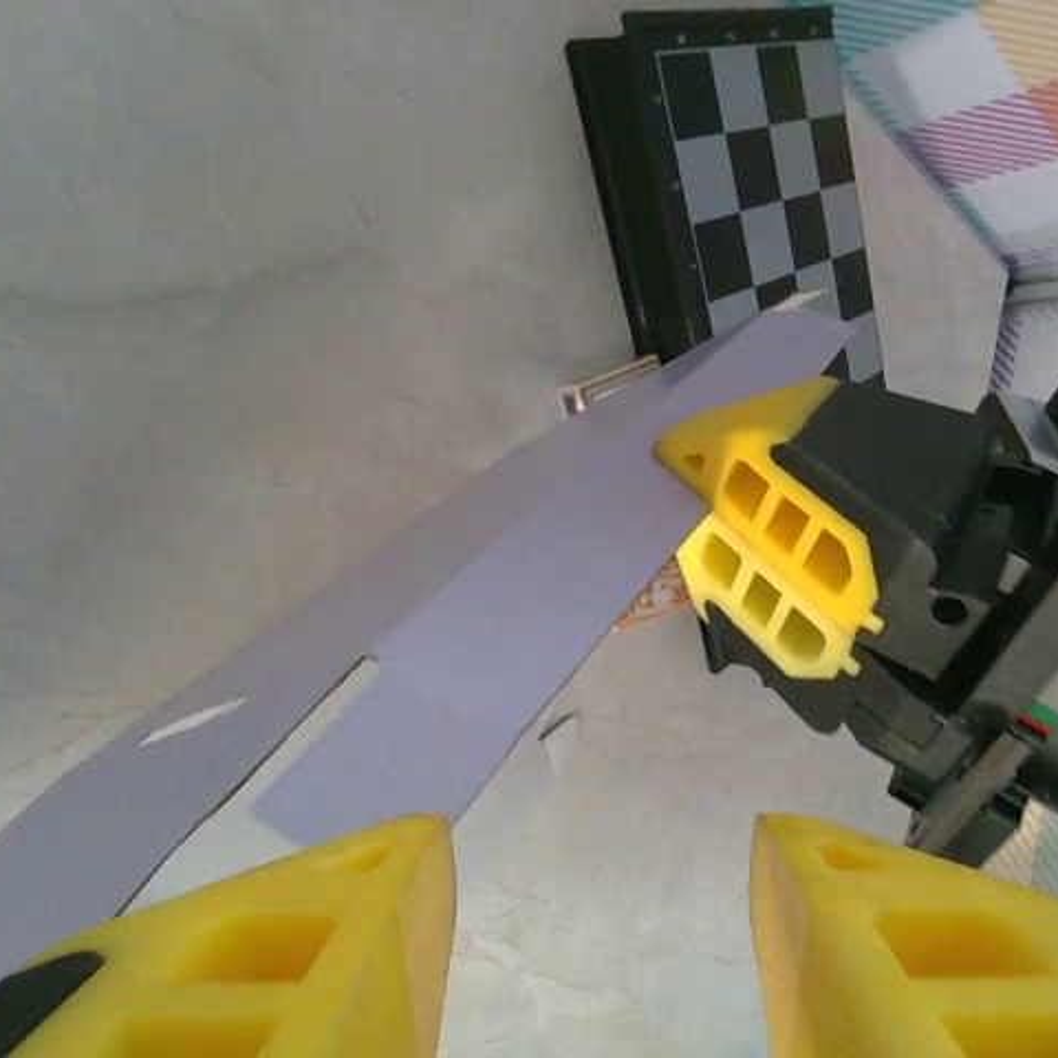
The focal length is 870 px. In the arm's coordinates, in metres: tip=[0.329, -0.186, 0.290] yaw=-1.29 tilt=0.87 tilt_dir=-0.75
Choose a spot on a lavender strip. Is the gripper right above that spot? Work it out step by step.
Lavender strip: pixel (457, 640)
Going straight down, the gripper lands at: (377, 766)
Offset right in the picture ≈ 0.021 m
Offset up in the picture ≈ 0.014 m
Picture right, in the arm's axes = (cos(yaw), sin(yaw)) = (cos(-1.29), sin(-1.29)) = (0.277, -0.961)
Picture up, in the arm's axes = (-sin(yaw), cos(yaw)) = (0.961, 0.277)
Move = offset right × picture right + offset up × picture up = 0.021 × (0.277, -0.961) + 0.014 × (0.961, 0.277) = (0.019, -0.016) m
Target = tip + move = (0.329, -0.186) + (0.019, -0.016) = (0.348, -0.202) m
Length of the move = √(0.019² + (-0.016)²) = 0.025 m
Lined up (within 0.02 m)? 0.025 ≥ 0.02, so no
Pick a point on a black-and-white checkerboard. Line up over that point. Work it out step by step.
Black-and-white checkerboard: pixel (750, 177)
Going straight down, the gripper lands at: (377, 766)
Offset right in the picture ≈ 0.328 m
Offset up in the picture ≈ 0.205 m
Picture right, in the arm's axes = (cos(yaw), sin(yaw)) = (cos(-1.29), sin(-1.29)) = (0.277, -0.961)
Picture up, in the arm's axes = (-sin(yaw), cos(yaw)) = (0.961, 0.277)
Move = offset right × picture right + offset up × picture up = 0.328 × (0.277, -0.961) + 0.205 × (0.961, 0.277) = (0.288, -0.258) m
Target = tip + move = (0.329, -0.186) + (0.288, -0.258) = (0.617, -0.444) m
Length of the move = √(0.288² + (-0.258)²) = 0.387 m
Already lined up (within 0.02 m)? 0.387 ≥ 0.02, so no
